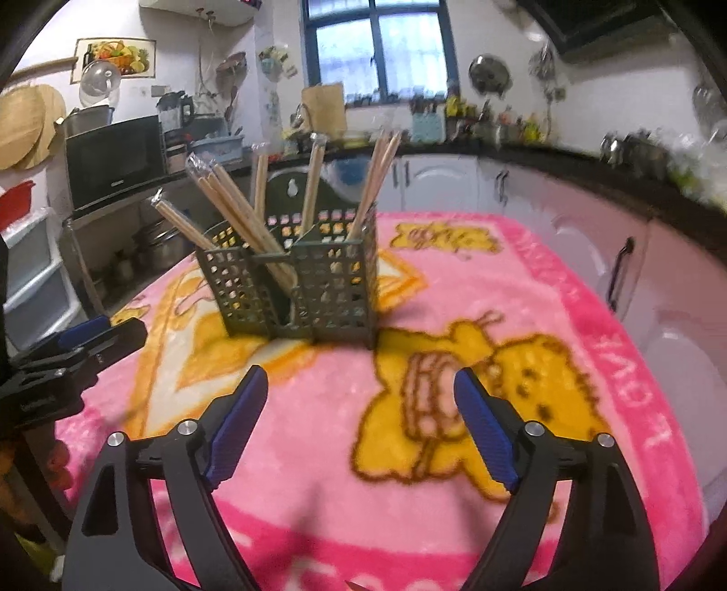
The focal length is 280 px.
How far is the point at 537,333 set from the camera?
25.0cm

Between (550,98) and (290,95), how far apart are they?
1.826m

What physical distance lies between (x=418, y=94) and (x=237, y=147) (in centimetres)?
127.9

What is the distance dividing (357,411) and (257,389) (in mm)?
120

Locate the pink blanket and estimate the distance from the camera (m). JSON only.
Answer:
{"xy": [567, 318], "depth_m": 0.257}

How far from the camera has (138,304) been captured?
404 mm

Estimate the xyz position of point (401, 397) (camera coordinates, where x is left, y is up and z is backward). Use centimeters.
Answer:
(-3.2, -7.8, -20.9)

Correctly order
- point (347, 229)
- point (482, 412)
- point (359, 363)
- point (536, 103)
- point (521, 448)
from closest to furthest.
point (521, 448), point (482, 412), point (359, 363), point (347, 229), point (536, 103)

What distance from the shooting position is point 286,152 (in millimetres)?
1841

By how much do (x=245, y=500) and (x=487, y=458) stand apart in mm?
155

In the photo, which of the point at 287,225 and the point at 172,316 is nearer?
the point at 287,225

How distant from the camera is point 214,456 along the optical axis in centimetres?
6.0

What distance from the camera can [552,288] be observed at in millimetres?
309

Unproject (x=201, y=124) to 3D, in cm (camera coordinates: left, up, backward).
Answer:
(87.8, 96.0, -113.0)

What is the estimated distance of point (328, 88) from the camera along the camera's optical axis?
160.0cm

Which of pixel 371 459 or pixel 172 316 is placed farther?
pixel 172 316

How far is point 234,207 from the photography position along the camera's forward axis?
0.701 feet

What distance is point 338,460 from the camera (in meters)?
0.165
